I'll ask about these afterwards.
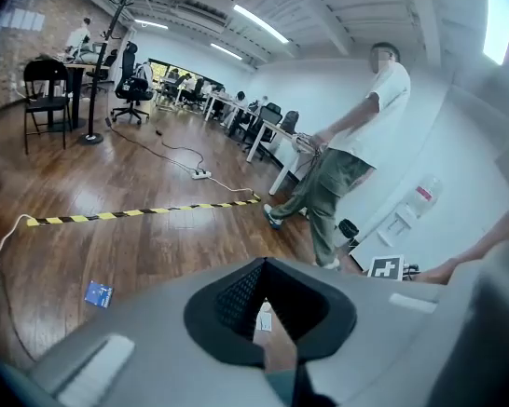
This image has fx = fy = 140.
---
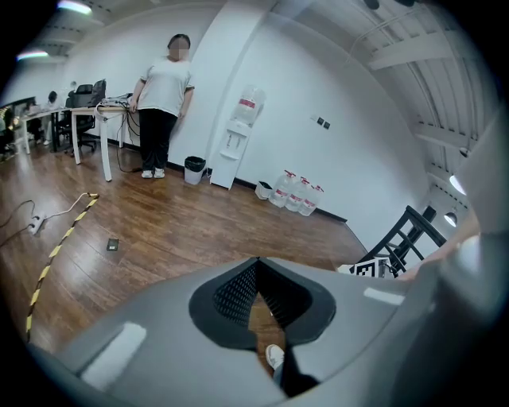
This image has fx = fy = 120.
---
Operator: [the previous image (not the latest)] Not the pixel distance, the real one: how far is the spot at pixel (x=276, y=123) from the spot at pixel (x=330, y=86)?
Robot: Roughly 1.30 metres.
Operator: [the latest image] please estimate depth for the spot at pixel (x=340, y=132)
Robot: Roughly 1.47 metres.
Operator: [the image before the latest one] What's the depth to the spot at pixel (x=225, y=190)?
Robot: Roughly 1.42 metres.
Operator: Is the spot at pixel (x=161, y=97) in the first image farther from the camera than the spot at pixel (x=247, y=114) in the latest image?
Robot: Yes.
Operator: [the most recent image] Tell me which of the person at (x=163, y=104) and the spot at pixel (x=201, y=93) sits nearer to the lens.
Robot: The person at (x=163, y=104).
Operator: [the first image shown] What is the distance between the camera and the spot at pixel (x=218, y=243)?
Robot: Roughly 0.92 metres.
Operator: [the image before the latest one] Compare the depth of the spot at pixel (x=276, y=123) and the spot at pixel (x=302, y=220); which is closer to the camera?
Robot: The spot at pixel (x=302, y=220).
